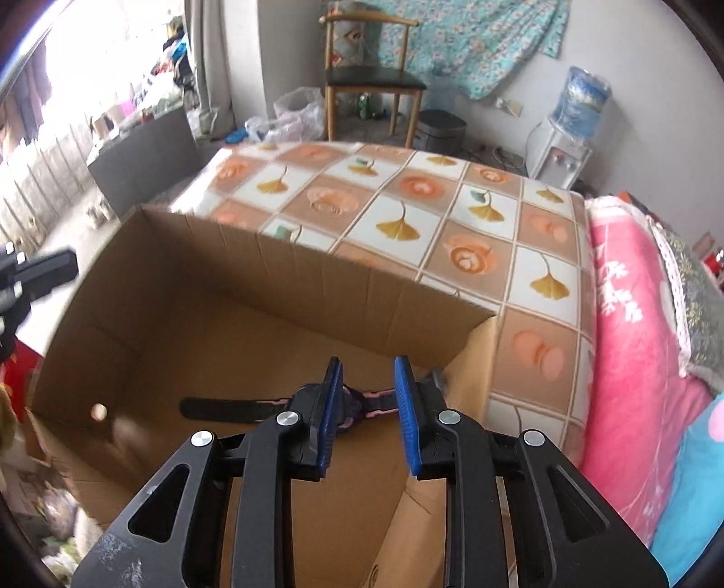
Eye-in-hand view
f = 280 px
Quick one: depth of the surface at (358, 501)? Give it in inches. Roughly 7.0 in.
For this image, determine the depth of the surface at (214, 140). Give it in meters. Roughly 1.288 m.
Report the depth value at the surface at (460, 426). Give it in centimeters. About 7.4 cm from the camera.
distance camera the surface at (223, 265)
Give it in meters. That's 0.219 m.
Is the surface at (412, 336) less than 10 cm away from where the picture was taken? no
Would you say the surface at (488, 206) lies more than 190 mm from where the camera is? yes
